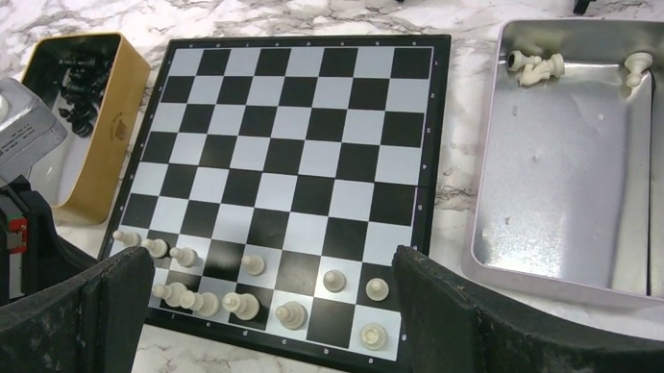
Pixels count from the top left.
The approach depth from the fingertips to the gold tray near (118, 123) is about 9.6 inches.
The camera sees the board near (297, 134) at a depth of 14.2 inches.
The approach depth from the fingertips to the silver tray near (568, 182) is about 4.9 inches.
Lining my fingers up with the silver tray near (568, 182) takes a sideways move of 8.4 inches to the right.
